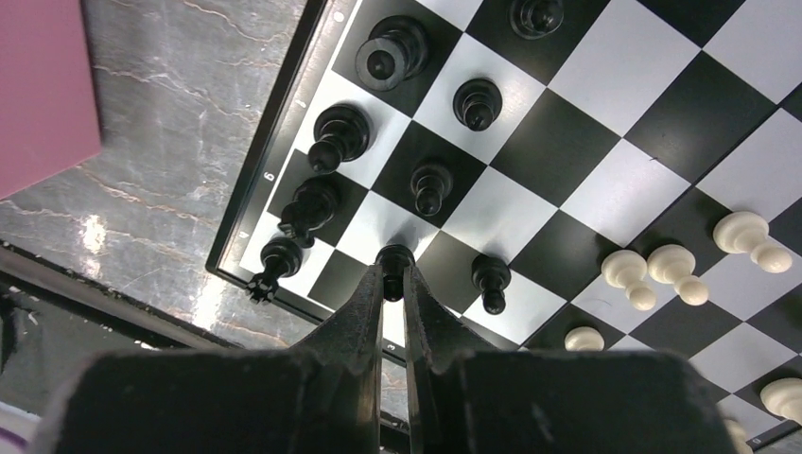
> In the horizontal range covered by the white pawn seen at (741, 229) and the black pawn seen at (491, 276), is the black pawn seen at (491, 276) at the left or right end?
left
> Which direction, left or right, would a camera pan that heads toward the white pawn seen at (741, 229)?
right
